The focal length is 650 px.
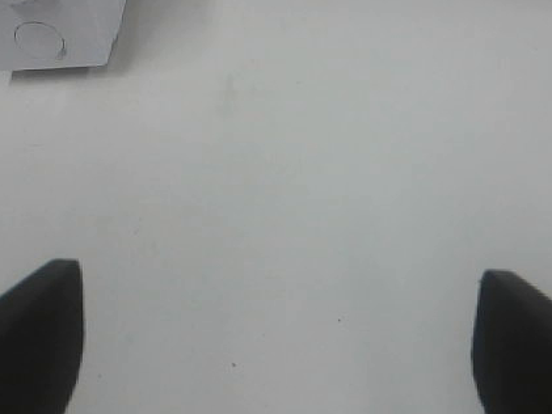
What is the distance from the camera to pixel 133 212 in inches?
17.67

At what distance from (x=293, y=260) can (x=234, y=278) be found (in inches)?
1.52

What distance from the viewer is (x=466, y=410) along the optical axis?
0.359 m

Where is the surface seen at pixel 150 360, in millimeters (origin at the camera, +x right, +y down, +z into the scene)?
(-71, 87, 386)

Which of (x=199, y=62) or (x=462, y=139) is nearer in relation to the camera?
(x=462, y=139)

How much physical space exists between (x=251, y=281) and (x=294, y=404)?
0.079 metres

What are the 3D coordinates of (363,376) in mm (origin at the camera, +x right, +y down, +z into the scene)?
(48, 92, 373)

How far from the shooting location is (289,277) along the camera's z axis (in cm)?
41.2

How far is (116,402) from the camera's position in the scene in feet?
1.225

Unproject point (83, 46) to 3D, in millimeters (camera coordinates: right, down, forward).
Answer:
(-150, -125, 503)

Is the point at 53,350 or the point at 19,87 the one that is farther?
the point at 19,87

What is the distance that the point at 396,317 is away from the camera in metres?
0.392

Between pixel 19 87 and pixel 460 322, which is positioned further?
pixel 19 87

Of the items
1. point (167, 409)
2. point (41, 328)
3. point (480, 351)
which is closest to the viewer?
point (41, 328)

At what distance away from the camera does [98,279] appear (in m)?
0.419

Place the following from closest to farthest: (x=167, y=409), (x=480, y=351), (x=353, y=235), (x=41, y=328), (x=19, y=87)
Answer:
1. (x=41, y=328)
2. (x=480, y=351)
3. (x=167, y=409)
4. (x=353, y=235)
5. (x=19, y=87)

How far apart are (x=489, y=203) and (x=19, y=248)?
0.310m

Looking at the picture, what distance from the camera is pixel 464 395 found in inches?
14.32

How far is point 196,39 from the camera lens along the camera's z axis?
21.87 inches

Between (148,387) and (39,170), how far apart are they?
0.617ft

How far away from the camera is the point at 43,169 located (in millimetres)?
477

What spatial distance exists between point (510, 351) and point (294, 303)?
0.960 ft

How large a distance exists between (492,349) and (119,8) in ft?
1.642
